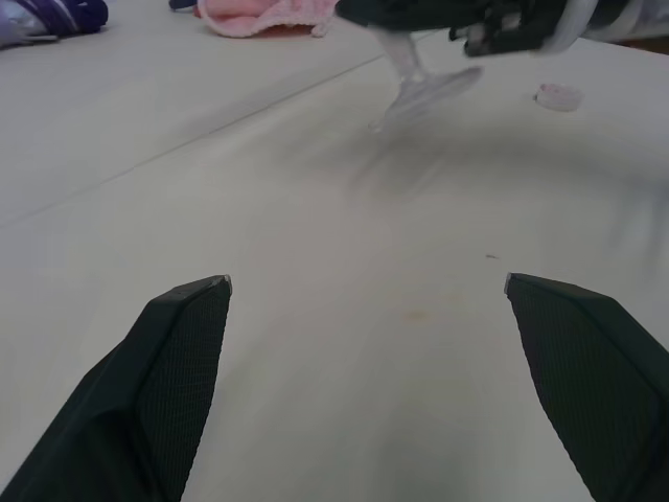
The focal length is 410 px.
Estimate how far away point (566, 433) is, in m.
0.078
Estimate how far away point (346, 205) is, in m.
0.254
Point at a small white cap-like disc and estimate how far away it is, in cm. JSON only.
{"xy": [557, 96], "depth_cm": 39.4}
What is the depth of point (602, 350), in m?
0.069
